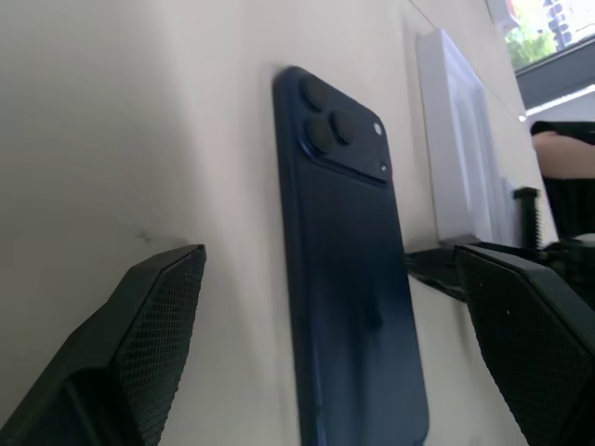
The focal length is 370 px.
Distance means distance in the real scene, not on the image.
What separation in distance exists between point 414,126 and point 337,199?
128mm

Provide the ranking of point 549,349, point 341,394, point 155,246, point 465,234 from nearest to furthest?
point 549,349 → point 155,246 → point 341,394 → point 465,234

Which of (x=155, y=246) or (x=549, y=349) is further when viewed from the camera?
(x=155, y=246)

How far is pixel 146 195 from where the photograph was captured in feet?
0.312

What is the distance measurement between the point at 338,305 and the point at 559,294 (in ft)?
0.251

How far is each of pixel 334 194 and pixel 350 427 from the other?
84 mm

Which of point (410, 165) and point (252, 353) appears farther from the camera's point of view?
point (410, 165)

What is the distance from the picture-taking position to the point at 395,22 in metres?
0.261

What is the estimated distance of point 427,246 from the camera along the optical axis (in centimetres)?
22.1

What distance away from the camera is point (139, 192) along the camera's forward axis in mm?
94

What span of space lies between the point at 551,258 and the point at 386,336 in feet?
0.361

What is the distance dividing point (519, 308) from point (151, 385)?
7.2 centimetres

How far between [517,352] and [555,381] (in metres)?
0.010

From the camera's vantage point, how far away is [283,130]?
5.44 inches

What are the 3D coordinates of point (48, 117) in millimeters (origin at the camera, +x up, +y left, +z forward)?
(24, 55, 81)

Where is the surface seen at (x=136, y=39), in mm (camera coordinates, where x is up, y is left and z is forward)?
(52, 45, 101)

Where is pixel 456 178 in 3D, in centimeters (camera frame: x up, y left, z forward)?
(3.1, -10.3, 23.9)

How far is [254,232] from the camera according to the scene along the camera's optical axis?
121 millimetres

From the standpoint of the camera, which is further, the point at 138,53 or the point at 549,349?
the point at 138,53

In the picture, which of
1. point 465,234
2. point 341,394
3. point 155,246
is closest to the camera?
point 155,246

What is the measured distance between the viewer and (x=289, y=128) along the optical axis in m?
0.137

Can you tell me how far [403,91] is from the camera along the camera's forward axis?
0.800ft

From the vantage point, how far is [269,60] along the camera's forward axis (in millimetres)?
145
